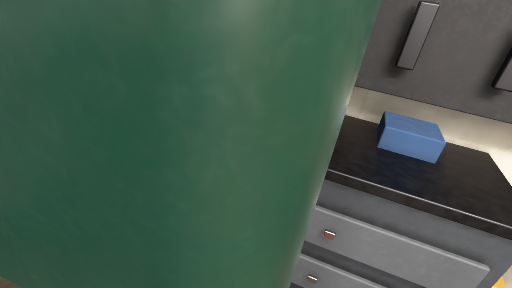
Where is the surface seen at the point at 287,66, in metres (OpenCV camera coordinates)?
(0.029, -0.070, 0.261)

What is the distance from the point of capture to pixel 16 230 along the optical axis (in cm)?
50.2

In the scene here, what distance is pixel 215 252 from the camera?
365mm

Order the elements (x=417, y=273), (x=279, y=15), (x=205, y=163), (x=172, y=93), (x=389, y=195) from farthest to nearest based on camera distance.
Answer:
(x=417, y=273) → (x=389, y=195) → (x=205, y=163) → (x=172, y=93) → (x=279, y=15)

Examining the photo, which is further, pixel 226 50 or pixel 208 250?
pixel 208 250

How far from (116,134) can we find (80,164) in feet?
0.289

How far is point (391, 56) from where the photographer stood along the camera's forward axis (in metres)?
1.379

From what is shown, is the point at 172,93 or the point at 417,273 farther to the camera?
the point at 417,273

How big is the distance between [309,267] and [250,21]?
1.472 m

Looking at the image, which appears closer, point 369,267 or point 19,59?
point 19,59

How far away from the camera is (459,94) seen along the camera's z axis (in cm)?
134.6

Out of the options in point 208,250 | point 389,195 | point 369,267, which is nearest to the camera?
point 208,250

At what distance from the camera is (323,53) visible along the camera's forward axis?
270 mm

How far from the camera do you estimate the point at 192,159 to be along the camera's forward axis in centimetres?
29.8

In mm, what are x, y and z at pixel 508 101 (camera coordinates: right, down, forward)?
(1131, -190, 1290)

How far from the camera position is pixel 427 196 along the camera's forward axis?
1155 mm

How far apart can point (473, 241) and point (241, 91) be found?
133.8cm

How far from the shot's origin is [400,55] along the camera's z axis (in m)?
1.299

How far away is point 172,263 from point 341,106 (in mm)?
302

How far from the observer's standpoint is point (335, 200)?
51.43 inches

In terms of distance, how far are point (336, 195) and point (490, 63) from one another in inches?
34.68

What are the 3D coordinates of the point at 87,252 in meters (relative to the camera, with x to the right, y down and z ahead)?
(-0.259, 0.167, 0.443)

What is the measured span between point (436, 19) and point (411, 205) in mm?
812
